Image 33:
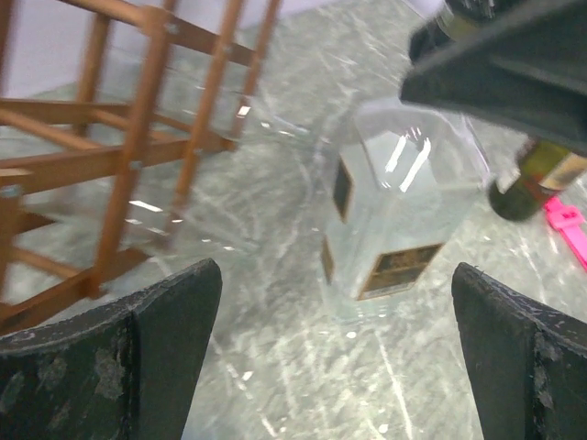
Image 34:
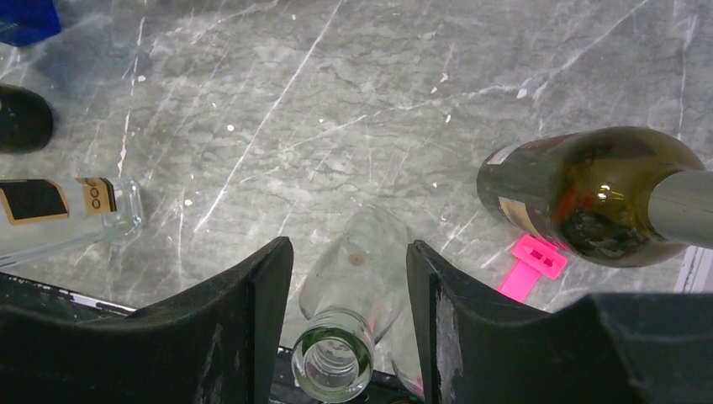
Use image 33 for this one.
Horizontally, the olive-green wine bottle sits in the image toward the right.
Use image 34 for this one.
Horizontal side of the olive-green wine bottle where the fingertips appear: right
